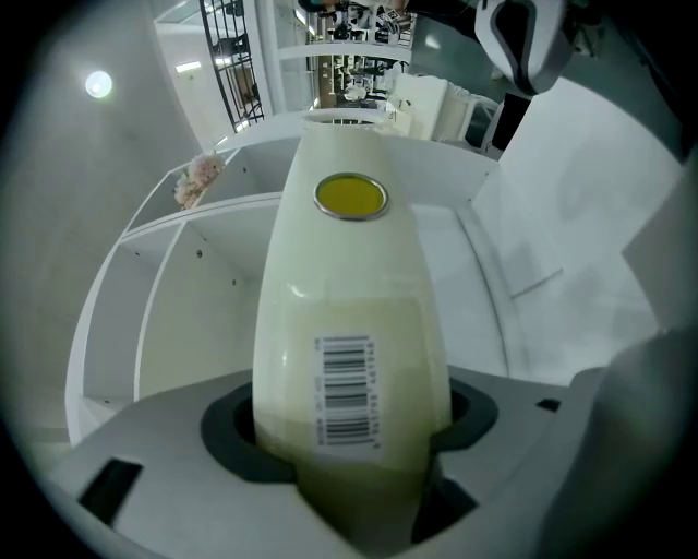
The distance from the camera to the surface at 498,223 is 42.5 centimetres.
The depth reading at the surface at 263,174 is 40.8 centimetres.
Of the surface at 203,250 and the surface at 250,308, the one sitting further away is the surface at 250,308.
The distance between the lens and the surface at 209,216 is 20.7 centimetres.
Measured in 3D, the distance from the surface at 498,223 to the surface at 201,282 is 81.5 centimetres.
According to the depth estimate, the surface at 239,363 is 31.3 centimetres from the camera.
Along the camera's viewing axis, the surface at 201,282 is 23.9 centimetres out.
